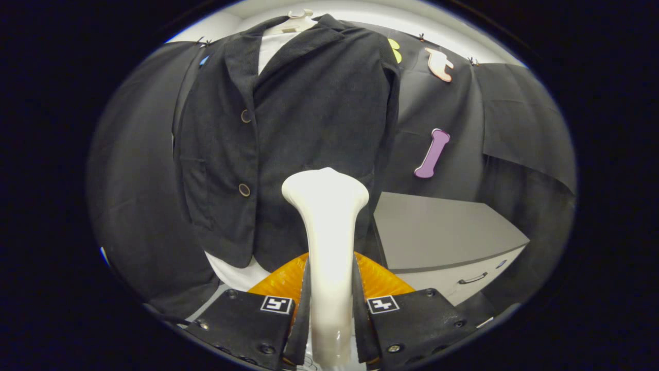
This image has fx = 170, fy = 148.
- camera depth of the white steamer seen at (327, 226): 13.1 centimeters
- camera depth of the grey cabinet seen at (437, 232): 30.4 centimeters
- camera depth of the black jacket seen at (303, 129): 21.0 centimeters
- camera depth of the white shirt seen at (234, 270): 28.6 centimeters
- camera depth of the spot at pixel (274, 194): 23.3 centimeters
